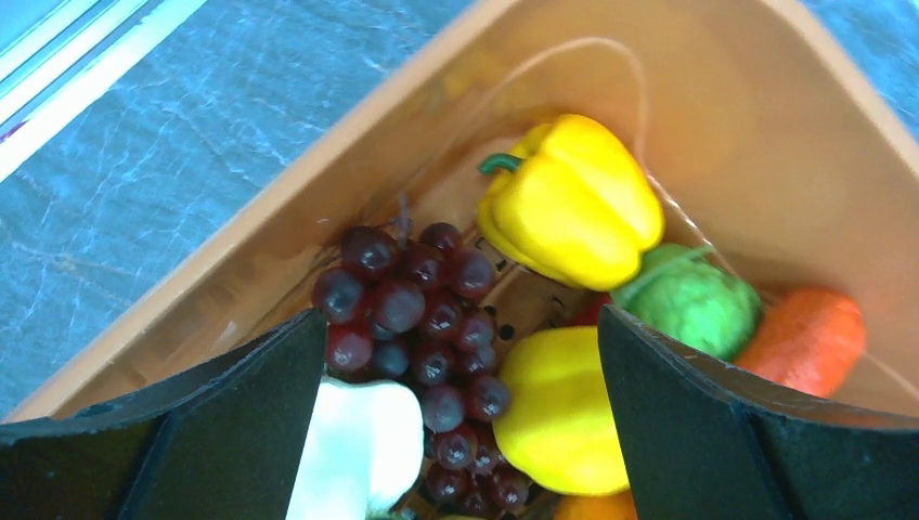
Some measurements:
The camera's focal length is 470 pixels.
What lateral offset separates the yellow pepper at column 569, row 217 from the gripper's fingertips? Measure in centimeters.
right by 4.8 centimeters
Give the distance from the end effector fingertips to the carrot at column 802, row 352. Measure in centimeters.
roughly 14.7 centimeters
